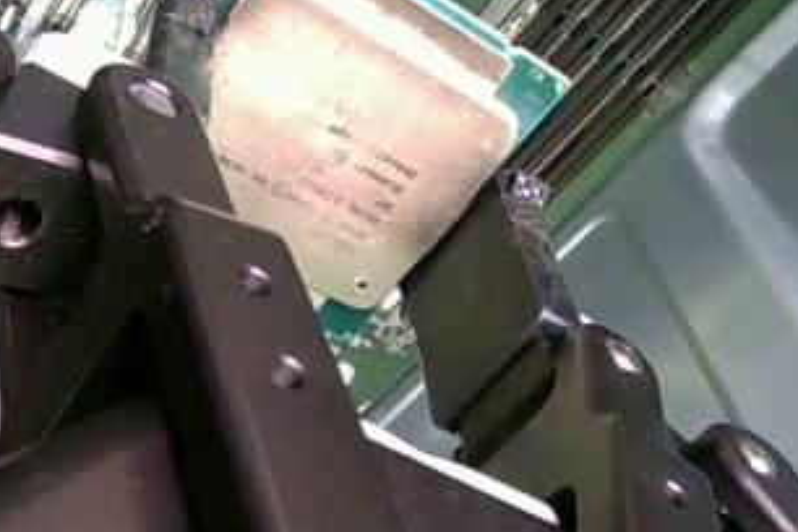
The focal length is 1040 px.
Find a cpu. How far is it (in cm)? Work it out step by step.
Location: (366, 142)
Endpoints: (217, 31), (469, 204)
Size in pixels = √((469 − 217)² + (204 − 31)²) = 306 px
Real size ≈ 4.4 cm
Distance from the camera = focal length × real size ÷ size in pixels = 1040 × 4.4 ÷ 306 = 15.0 cm
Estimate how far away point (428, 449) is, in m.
0.292
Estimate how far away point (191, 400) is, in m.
0.081
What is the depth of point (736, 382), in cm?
20.7
